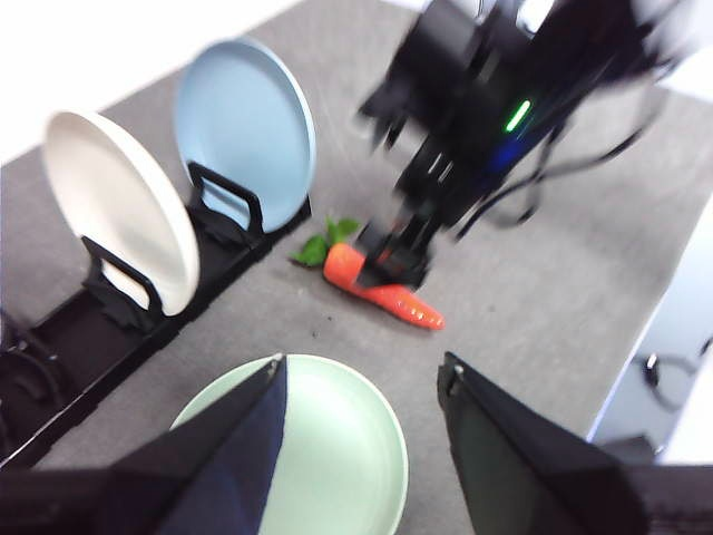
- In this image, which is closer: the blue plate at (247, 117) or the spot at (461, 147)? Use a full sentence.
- Of the blue plate at (247, 117) and the spot at (461, 147), the camera is closer to the spot at (461, 147).
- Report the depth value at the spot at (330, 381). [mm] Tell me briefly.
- The depth of the spot at (330, 381) is 459 millimeters.
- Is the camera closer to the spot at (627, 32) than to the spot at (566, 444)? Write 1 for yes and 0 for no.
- 0
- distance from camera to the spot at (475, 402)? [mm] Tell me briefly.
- The spot at (475, 402) sits 102 millimeters from the camera.
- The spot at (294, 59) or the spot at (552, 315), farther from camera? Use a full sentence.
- Depth comparison of the spot at (294, 59) and the spot at (552, 315): the farther is the spot at (294, 59).
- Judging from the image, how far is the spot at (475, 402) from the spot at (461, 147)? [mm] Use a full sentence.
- In the real scene, the spot at (475, 402) and the spot at (461, 147) are separated by 270 millimeters, point to point.
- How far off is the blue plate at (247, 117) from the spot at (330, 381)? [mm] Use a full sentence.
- A straight line from the spot at (330, 381) to the blue plate at (247, 117) would be 296 millimeters long.
